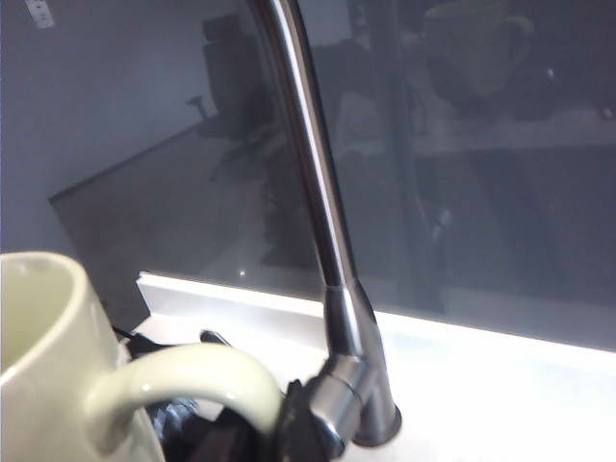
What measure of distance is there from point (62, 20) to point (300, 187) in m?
0.30

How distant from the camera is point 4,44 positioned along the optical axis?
459 mm

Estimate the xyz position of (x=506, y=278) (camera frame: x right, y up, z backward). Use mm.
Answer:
(141, -36, -322)

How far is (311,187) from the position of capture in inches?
10.49

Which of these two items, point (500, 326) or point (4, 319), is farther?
point (500, 326)

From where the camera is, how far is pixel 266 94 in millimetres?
338

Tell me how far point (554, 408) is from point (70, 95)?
520 millimetres

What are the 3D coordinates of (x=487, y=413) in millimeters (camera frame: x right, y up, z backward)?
(139, -147, -352)

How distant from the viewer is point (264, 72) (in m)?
0.33

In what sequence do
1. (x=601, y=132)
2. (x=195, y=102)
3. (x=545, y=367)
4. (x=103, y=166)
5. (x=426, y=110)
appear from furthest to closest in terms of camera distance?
(x=103, y=166), (x=195, y=102), (x=545, y=367), (x=426, y=110), (x=601, y=132)

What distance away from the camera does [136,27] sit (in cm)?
36.3

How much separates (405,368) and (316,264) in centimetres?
12.1

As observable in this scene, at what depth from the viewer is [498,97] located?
265mm

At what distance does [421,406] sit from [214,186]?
27.0 centimetres

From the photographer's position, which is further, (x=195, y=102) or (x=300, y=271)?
(x=300, y=271)

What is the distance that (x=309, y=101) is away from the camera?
244 millimetres

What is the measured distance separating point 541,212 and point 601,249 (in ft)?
0.14

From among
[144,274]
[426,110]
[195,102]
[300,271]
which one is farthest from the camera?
[144,274]

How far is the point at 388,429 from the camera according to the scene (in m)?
0.34

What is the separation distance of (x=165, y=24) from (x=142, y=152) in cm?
13.7

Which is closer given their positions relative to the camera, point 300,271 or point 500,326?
point 500,326

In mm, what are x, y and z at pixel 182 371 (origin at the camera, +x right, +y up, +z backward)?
(-24, -25, -79)

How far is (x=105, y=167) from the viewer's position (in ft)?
1.58
